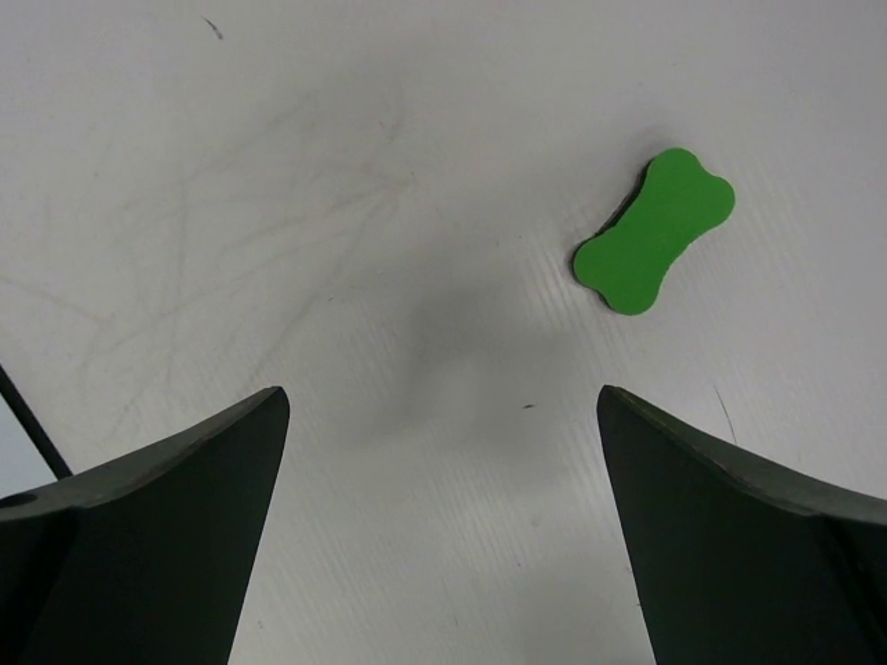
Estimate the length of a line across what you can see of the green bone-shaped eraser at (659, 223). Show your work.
True size: about 7.0 cm
Edge pixels: (599, 296), (705, 169)
Size in pixels = sqrt((705 - 599)^2 + (296 - 169)^2) = 165 px
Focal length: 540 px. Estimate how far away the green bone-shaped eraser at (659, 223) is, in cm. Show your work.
Distance from the camera = focal length * true size / size in pixels = 540 * 7.0 / 165 = 22.9 cm
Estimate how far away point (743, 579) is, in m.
0.079
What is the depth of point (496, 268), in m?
0.259
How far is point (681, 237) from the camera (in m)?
0.235
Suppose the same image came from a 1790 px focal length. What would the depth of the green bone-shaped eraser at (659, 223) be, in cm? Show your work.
Distance from the camera = focal length * true size / size in pixels = 1790 * 7.0 / 165 = 75.9 cm
